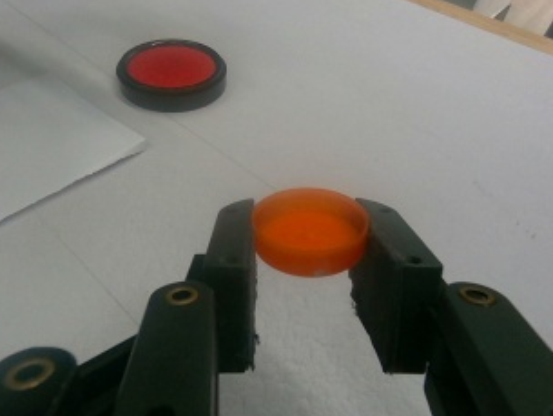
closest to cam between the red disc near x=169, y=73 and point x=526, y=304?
point x=526, y=304
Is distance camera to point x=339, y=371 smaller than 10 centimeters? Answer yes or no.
No
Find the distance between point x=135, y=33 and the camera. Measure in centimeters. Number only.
30.0
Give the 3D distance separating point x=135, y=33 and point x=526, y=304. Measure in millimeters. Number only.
307
